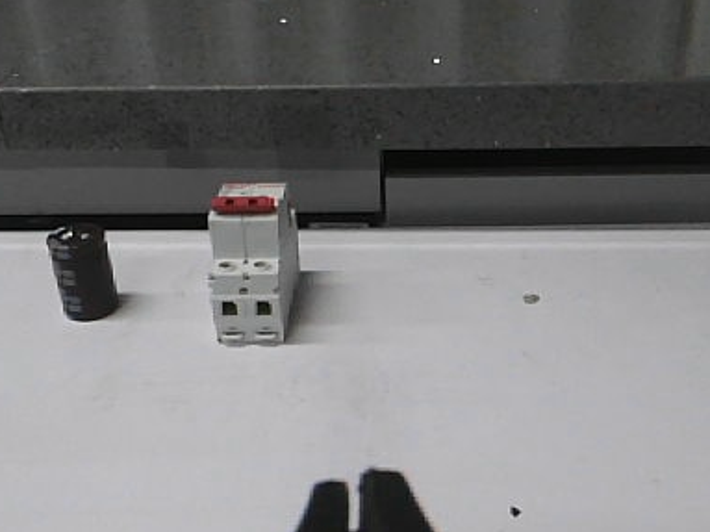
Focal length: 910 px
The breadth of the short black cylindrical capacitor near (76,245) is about 1.1 inches.
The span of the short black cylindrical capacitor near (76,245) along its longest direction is 2.1 inches.
